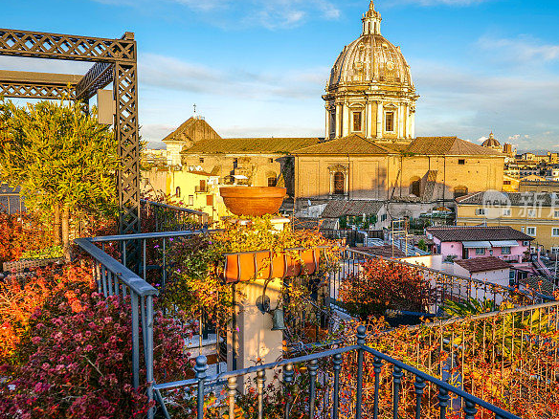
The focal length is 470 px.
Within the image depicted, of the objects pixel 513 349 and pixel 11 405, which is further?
pixel 513 349

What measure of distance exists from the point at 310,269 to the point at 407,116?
4560 centimetres

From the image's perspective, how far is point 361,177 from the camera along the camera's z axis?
4169 cm

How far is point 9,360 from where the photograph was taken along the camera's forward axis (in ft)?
11.3

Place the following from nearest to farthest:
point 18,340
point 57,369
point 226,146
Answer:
point 57,369 < point 18,340 < point 226,146

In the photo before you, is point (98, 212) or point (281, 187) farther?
point (98, 212)

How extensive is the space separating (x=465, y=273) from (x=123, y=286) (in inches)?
774

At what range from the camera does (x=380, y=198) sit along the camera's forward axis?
41589mm

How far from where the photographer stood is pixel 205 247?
14.6 ft

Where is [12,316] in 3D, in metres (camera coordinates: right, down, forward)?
(-1.91, 0.77, 3.55)

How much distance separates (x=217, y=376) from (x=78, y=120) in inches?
275

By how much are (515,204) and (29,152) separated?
3677cm

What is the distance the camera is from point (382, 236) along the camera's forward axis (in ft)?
99.7

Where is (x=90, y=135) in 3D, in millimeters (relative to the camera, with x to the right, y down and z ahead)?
(-3235, -1278, 8365)

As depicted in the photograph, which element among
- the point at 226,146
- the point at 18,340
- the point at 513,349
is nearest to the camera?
the point at 18,340

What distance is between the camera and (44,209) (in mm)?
8215

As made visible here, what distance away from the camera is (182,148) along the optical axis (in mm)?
59172

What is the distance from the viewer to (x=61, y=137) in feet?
26.6

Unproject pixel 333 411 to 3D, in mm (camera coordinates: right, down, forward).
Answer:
(337, 1252, 2924)

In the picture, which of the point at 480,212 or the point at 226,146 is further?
the point at 226,146

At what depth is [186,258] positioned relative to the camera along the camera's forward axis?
4455 mm

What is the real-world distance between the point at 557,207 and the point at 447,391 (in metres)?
39.2

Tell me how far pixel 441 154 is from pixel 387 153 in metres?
5.28
